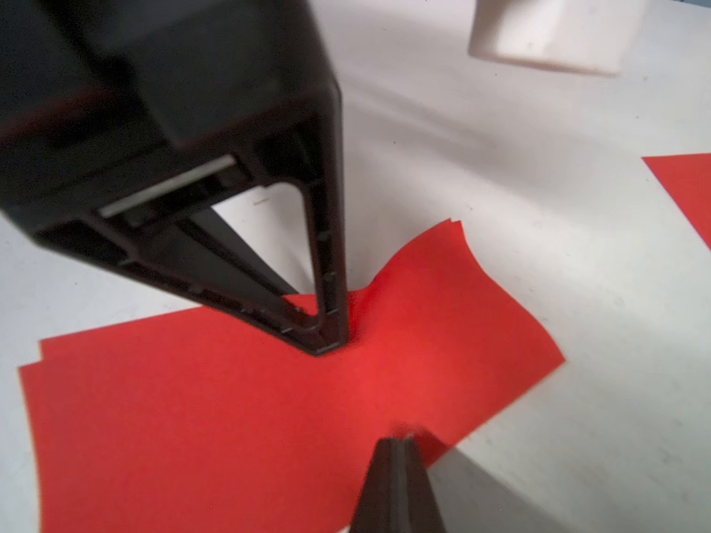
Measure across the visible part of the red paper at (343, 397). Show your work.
Physical size: about 17.3 cm
Endpoints: (40, 487), (549, 336)
Size in pixels = sqrt((549 - 40)^2 + (487 - 336)^2) = 531 px
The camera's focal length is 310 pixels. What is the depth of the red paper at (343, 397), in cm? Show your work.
Distance = focal length * physical size / size in pixels = 310 * 17.3 / 531 = 10.1 cm
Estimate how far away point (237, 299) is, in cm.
8.9
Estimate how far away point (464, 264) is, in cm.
13.6
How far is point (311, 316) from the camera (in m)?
0.11
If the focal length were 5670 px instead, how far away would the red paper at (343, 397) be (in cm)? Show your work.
Distance = focal length * physical size / size in pixels = 5670 * 17.3 / 531 = 184.7 cm
